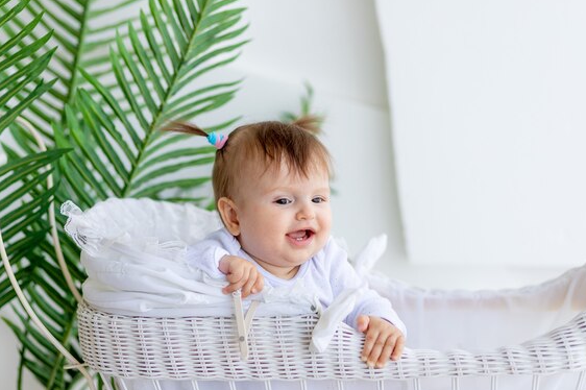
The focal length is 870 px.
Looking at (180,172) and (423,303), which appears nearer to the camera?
(423,303)

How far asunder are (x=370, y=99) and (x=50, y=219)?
90 cm

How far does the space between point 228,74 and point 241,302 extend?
1.06 metres

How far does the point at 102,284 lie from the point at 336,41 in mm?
1130

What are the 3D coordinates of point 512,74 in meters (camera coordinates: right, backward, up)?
(0.51, -2.03, 0.28)

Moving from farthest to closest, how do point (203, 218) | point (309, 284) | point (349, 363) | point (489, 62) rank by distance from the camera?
1. point (489, 62)
2. point (203, 218)
3. point (309, 284)
4. point (349, 363)

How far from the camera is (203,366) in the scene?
4.05 ft

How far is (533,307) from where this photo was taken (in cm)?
158

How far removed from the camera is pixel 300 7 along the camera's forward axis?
7.22 feet

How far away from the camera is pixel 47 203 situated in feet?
5.38

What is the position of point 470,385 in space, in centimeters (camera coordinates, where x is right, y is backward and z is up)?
(25, -120, -26)

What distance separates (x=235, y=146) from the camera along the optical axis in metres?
1.40

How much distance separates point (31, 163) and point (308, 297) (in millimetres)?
674

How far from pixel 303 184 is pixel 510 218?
896mm

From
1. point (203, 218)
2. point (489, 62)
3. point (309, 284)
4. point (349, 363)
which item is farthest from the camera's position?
point (489, 62)

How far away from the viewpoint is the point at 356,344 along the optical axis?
47.2 inches

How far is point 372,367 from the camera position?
119cm

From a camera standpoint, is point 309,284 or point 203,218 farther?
point 203,218

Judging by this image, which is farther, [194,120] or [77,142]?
[194,120]

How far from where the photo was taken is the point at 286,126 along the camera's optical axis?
4.64 ft

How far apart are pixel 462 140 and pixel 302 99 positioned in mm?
403

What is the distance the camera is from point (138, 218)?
161cm

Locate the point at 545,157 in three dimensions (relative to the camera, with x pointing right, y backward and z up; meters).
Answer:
(0.60, -2.05, 0.09)
